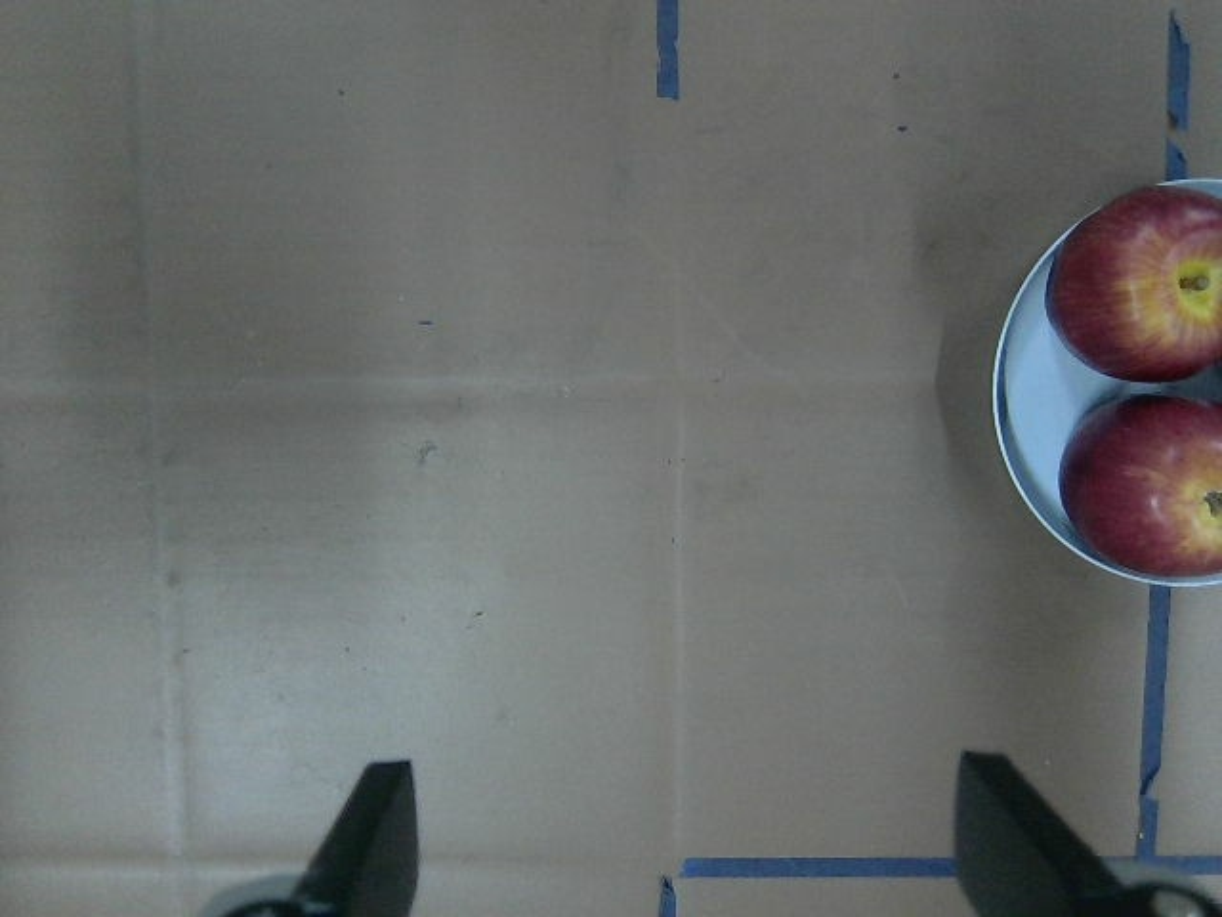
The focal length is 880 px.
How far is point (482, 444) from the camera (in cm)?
41.9
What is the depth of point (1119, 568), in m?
0.39
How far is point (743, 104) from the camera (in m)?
0.41
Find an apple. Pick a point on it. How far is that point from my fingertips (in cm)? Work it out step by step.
Where the fingertips would meet: at (682, 784), depth ≈ 16.0 cm
Apple: at (1135, 285), depth ≈ 34.2 cm
Forward = object depth - fingertip depth = 34.2 - 16.0 = 18.2 cm
Right of the fingertips ≈ 18.8 cm
Down from the fingertips ≈ -12.5 cm
Total distance = √(forward² + right² + down²) = √(18.2² + 18.8² + (-12.5)²) = 29.0 cm
